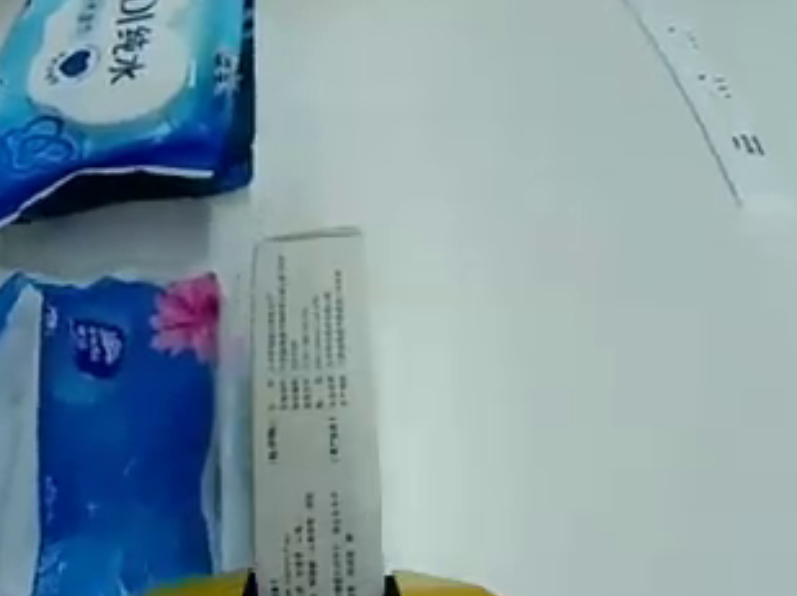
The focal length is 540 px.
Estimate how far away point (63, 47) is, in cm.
19.4
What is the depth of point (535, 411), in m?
0.18
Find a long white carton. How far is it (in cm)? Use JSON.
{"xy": [321, 424], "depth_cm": 11.6}
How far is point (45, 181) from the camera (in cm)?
17.0
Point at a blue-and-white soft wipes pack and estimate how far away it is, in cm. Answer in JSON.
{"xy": [114, 63], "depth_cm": 18.9}
